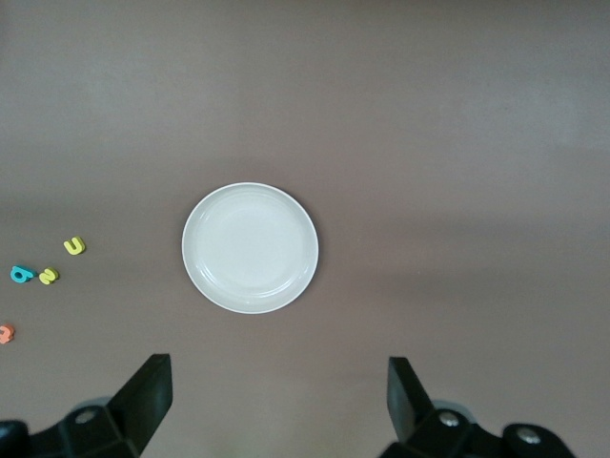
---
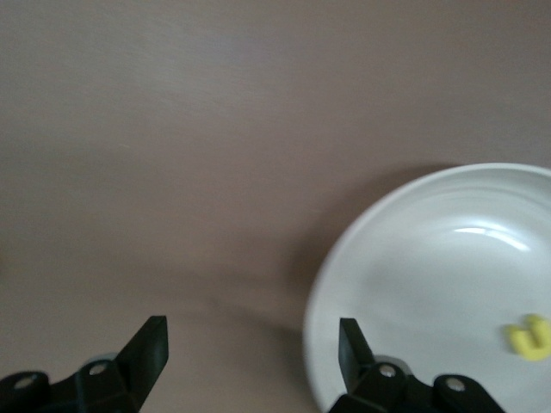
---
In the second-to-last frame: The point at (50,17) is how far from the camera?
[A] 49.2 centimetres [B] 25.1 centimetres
[A]
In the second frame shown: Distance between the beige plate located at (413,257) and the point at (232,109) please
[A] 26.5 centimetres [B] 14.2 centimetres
[B]
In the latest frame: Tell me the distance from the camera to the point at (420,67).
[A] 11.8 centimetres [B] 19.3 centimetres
[B]
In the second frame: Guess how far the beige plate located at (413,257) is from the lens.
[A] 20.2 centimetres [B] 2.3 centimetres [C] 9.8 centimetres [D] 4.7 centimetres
[A]
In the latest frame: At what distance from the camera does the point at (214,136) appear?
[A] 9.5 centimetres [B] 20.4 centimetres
[B]
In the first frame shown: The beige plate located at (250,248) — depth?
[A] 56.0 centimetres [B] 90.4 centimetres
[A]
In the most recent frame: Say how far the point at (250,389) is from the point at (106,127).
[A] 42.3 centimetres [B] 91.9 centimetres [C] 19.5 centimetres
[C]
